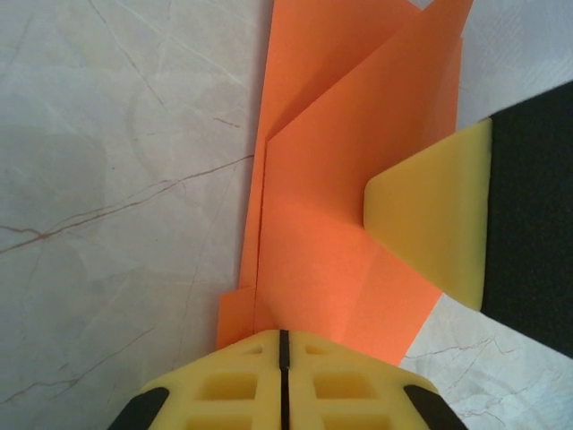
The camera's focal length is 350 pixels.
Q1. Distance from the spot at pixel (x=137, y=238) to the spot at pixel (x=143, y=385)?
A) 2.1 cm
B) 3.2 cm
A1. B) 3.2 cm

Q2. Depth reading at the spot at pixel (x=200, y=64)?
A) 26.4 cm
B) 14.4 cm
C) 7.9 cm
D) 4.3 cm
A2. C) 7.9 cm

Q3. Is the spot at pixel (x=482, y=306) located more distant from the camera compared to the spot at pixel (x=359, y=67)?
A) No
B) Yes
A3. A) No

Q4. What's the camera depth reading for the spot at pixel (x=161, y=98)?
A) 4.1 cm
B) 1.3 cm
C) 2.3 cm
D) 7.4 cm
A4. D) 7.4 cm

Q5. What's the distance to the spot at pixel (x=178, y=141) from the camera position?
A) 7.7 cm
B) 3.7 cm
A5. A) 7.7 cm

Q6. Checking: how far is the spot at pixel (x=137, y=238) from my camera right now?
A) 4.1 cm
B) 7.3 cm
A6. B) 7.3 cm

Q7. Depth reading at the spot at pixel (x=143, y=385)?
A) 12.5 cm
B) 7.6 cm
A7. B) 7.6 cm

